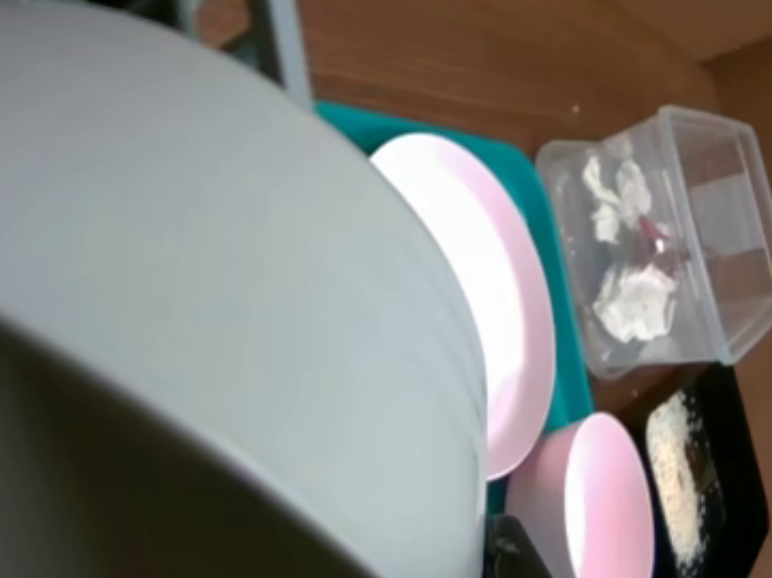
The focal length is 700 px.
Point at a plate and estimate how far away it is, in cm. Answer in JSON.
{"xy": [450, 187], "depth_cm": 41.0}
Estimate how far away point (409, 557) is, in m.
0.061
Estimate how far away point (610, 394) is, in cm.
55.3
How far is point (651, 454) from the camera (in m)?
0.584
